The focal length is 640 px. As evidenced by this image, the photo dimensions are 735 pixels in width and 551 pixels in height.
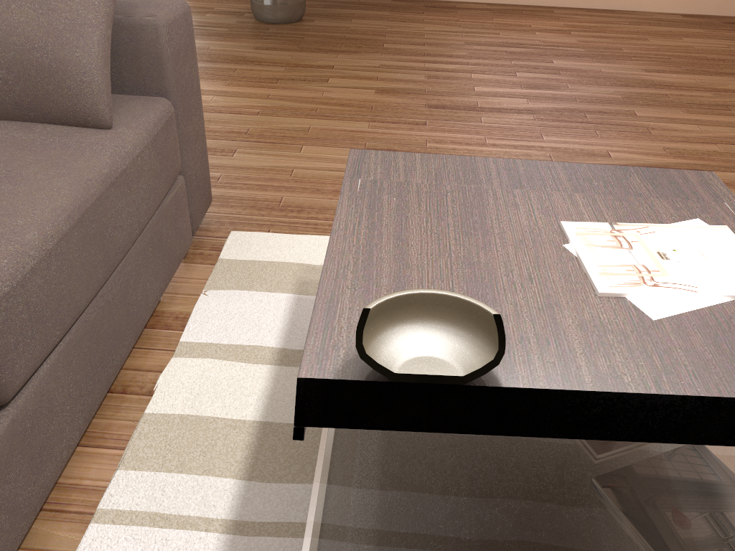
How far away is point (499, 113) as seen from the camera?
339 centimetres

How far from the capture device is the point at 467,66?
161 inches

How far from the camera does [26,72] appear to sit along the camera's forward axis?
149cm

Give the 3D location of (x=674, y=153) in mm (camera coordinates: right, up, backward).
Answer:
(1460, 582, -3028)

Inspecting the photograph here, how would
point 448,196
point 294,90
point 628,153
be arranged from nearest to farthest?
1. point 448,196
2. point 628,153
3. point 294,90

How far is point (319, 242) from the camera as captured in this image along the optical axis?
7.30 ft

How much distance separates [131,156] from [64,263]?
391 millimetres

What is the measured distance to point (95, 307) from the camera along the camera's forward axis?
1.42 metres

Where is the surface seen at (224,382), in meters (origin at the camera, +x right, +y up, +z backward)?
(-0.37, -0.28, -1.64)

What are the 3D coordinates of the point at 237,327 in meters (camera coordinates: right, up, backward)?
(-0.37, -0.15, -1.83)

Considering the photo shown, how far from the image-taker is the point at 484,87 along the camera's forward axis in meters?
3.76

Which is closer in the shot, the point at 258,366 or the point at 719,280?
the point at 719,280

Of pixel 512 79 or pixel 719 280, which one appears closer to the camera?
pixel 719 280

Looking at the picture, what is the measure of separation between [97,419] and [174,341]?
1.03ft

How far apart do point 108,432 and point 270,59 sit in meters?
3.09

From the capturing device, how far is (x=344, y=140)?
118 inches

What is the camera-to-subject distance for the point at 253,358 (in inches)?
67.6

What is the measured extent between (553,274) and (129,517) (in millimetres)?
972

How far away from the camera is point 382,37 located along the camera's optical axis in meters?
4.62

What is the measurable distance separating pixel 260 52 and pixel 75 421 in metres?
3.35

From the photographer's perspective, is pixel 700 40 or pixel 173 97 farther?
pixel 700 40

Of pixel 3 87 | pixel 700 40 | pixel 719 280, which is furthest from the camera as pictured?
pixel 700 40

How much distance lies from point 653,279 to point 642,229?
18 cm
